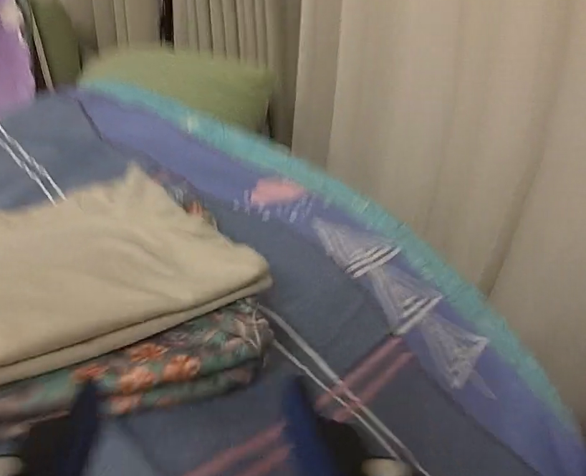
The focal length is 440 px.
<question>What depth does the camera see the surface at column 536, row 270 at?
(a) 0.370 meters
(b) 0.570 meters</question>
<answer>b</answer>
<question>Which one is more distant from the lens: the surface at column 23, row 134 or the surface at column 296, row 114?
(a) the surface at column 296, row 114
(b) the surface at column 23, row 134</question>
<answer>a</answer>
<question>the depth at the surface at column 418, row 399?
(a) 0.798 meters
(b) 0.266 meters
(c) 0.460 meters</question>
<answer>b</answer>
